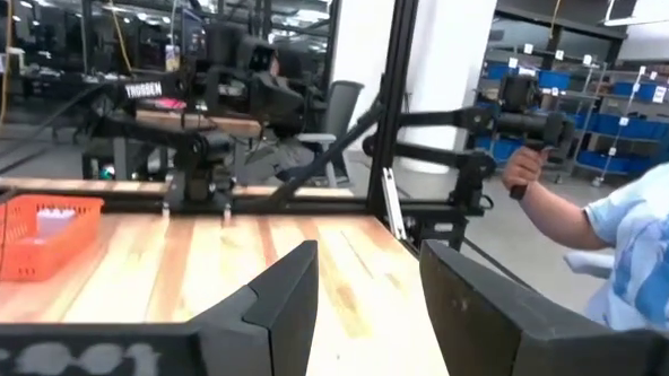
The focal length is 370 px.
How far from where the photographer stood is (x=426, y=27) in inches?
147.29

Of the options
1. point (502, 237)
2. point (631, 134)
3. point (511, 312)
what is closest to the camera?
point (511, 312)

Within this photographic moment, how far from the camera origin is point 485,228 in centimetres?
335.3

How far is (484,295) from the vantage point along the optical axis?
0.229 feet

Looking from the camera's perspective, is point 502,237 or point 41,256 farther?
point 502,237

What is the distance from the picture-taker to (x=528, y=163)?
0.717 m

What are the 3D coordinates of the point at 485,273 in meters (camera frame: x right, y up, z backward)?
(0.033, -0.019, -0.080)

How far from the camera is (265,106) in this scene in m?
0.566

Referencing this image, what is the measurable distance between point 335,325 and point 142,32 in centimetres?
385.3

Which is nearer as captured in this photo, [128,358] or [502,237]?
[128,358]

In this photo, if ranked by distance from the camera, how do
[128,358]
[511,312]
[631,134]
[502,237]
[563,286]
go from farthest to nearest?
[631,134] > [502,237] > [563,286] > [511,312] > [128,358]

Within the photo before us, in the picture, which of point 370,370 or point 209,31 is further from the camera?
point 209,31

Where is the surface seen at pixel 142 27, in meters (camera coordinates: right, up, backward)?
(-1.781, 1.493, -3.430)

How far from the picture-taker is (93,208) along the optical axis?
21.55 inches

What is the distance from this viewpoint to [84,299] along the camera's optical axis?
42.2 centimetres

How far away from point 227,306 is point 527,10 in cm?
543.1

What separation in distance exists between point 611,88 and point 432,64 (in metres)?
2.526

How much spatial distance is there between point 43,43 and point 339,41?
273.6 centimetres

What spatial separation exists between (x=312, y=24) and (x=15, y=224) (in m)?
3.889

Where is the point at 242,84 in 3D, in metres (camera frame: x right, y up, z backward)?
(-0.139, 0.157, -0.557)

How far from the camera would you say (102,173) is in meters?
2.439

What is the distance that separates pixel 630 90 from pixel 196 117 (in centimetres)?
547.4

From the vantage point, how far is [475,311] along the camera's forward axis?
0.237 feet
